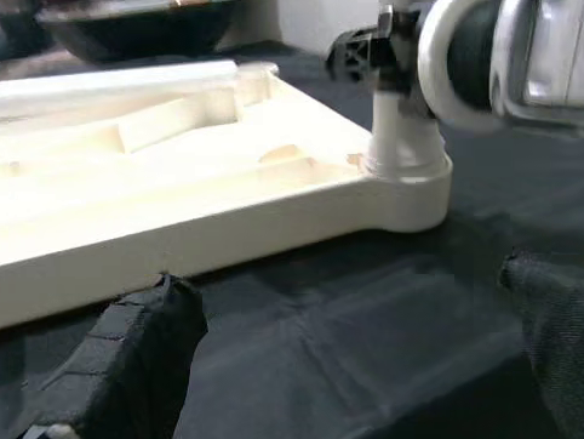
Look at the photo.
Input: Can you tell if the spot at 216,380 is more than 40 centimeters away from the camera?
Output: No.
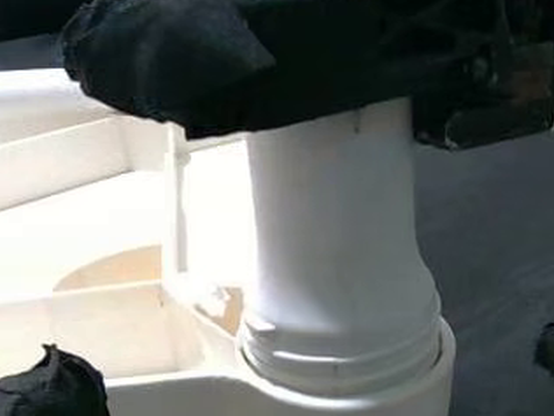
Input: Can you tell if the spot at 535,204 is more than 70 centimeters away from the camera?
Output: No.
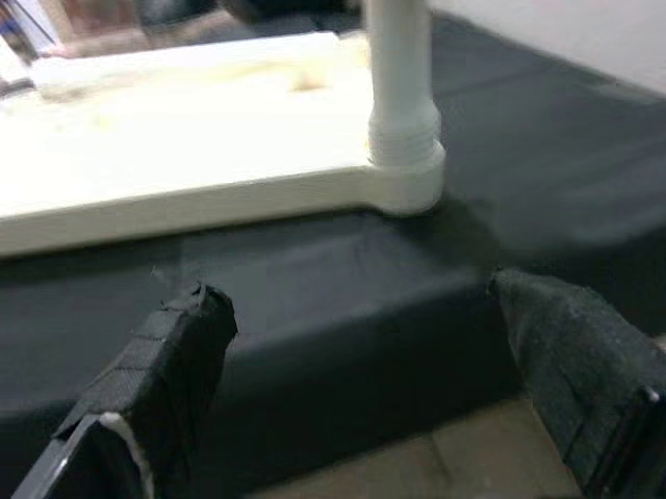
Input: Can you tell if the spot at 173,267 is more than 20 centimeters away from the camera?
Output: Yes.
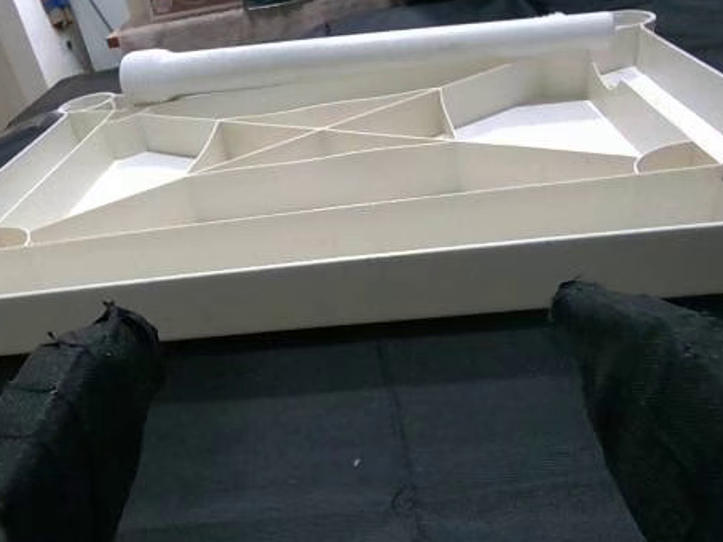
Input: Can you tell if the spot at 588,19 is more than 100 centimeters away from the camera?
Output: No.
